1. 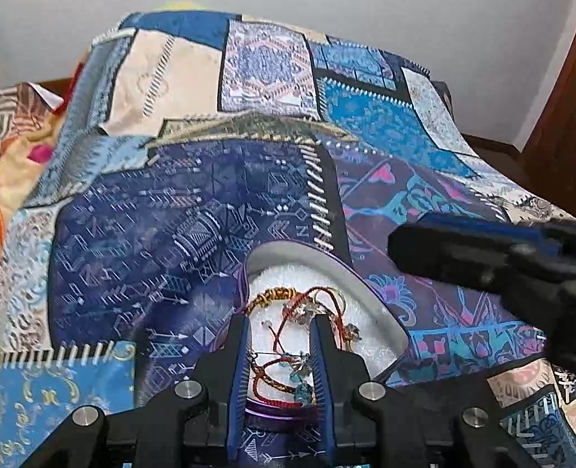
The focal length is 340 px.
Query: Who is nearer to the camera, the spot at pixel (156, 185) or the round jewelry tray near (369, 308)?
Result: The round jewelry tray near (369, 308).
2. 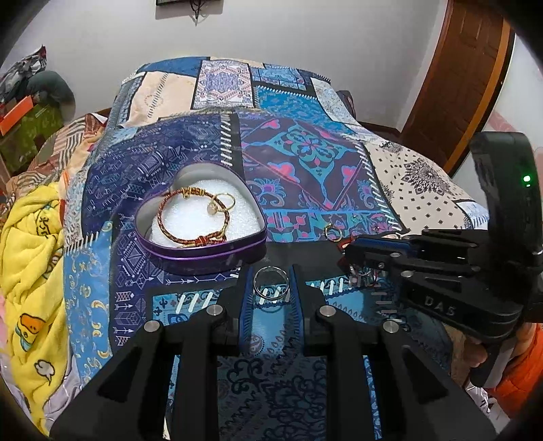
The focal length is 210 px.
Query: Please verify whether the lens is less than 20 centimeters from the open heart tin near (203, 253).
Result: yes
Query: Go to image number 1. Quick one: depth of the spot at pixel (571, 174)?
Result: Its depth is about 144.7 centimeters.
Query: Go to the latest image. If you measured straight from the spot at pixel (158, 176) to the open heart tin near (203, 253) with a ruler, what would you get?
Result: Straight line: 12.4 centimeters.
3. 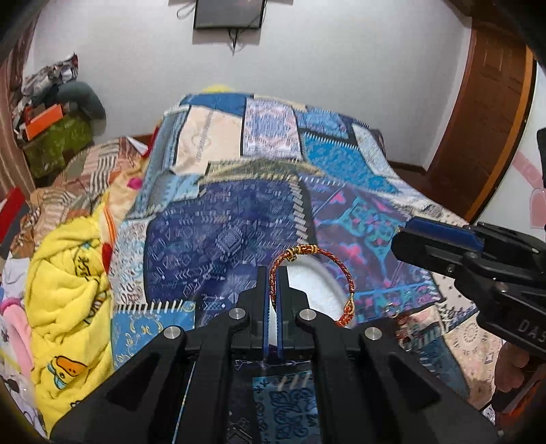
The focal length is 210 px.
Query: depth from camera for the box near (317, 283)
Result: Close to 19.3 centimeters.
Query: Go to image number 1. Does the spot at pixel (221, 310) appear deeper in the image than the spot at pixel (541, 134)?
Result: no
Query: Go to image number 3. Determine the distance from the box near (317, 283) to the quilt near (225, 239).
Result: Looks like 10.8 centimeters.
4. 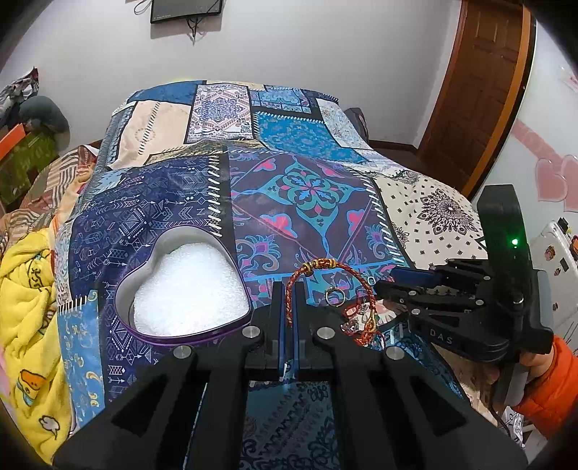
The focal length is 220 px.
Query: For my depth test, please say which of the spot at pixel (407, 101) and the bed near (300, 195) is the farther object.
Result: Probably the spot at pixel (407, 101).
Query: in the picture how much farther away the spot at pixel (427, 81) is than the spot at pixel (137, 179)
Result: My estimate is 114.0 centimeters.
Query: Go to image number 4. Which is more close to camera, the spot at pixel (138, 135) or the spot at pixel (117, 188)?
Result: Should be the spot at pixel (117, 188).
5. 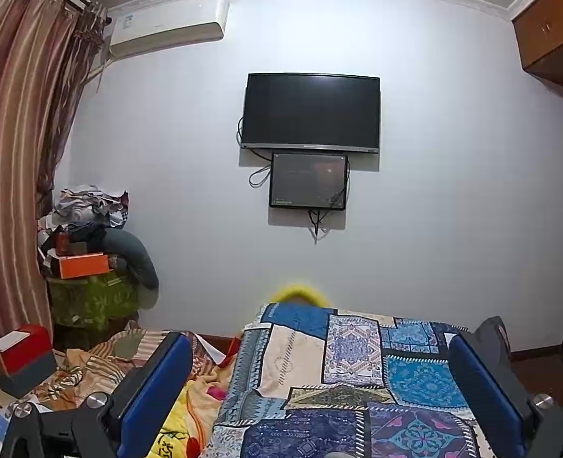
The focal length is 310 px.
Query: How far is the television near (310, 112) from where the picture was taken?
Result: About 155.4 centimeters.
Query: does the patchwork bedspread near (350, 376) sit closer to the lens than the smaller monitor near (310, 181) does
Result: yes
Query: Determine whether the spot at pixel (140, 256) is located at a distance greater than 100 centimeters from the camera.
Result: yes
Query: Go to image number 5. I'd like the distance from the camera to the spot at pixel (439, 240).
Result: Looks like 156.7 centimeters.
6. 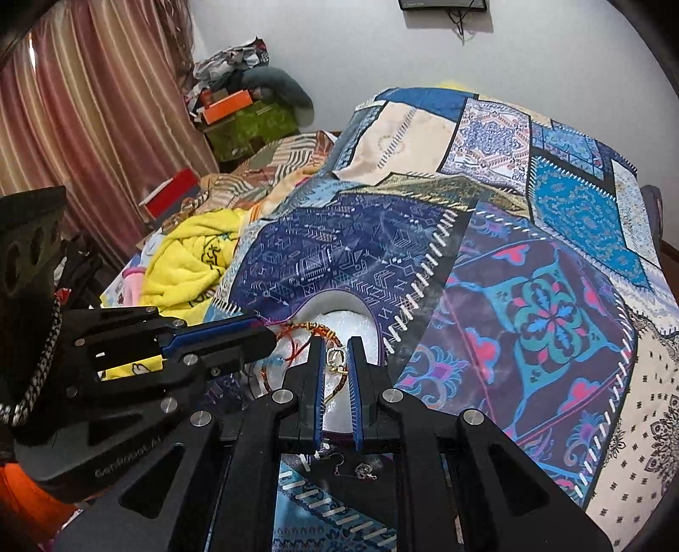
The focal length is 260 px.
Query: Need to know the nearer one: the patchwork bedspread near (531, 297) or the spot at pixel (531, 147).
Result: That's the patchwork bedspread near (531, 297).
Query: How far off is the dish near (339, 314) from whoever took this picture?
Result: The dish near (339, 314) sits about 17.7 centimeters away.
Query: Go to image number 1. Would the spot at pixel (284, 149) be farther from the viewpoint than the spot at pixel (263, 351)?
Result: yes
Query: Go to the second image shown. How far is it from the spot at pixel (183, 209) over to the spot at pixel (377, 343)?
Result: Roughly 16.0 centimeters in a straight line.
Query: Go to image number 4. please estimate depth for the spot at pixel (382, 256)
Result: Around 24.1 centimeters.
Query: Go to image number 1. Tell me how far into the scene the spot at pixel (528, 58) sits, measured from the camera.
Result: Around 143.0 centimeters.
